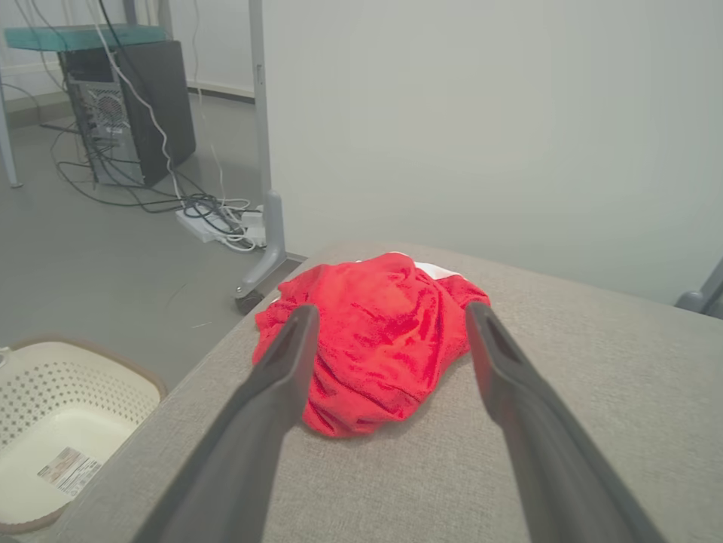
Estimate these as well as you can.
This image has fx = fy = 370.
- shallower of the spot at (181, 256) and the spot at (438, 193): spot at (438, 193)
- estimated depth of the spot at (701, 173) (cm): 58.5
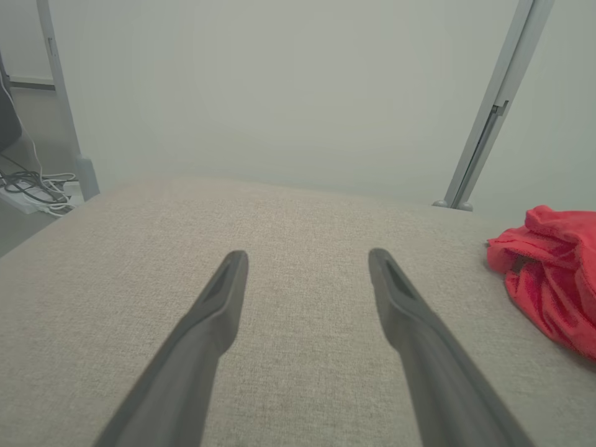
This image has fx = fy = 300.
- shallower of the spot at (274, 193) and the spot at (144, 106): spot at (274, 193)
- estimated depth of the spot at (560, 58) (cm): 61.9
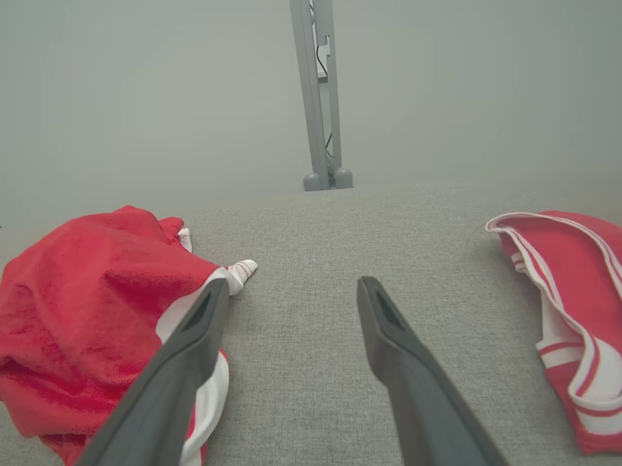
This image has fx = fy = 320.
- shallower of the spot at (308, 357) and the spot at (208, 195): spot at (308, 357)
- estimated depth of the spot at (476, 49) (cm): 61.4
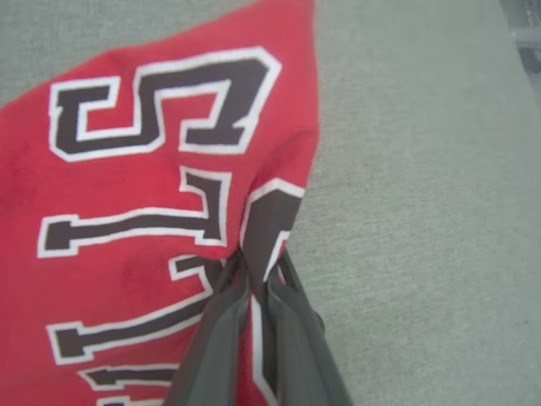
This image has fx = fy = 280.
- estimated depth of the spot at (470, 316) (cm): 15.4
